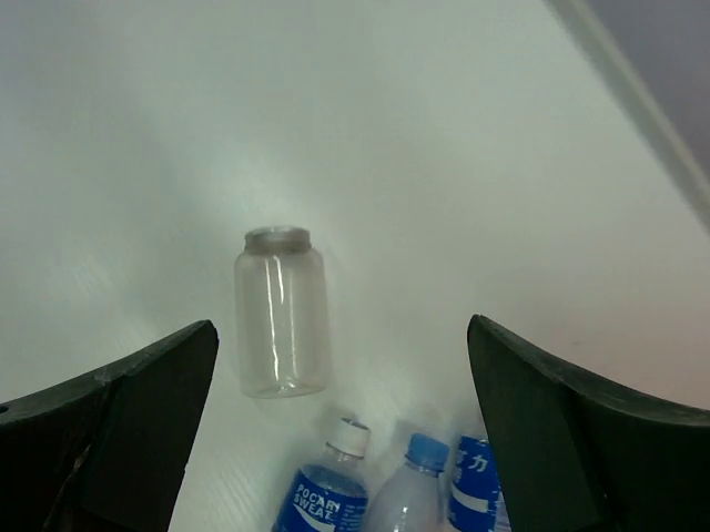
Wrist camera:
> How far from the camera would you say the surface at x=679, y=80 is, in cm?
About 43.1 centimetres.
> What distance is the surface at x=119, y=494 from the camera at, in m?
About 0.089 metres.
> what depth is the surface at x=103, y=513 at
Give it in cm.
About 8.3 centimetres.
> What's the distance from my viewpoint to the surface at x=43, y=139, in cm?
About 39.1 centimetres.
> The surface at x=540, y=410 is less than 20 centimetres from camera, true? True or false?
True.
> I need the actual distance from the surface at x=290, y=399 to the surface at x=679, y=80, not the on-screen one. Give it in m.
About 0.487 metres.
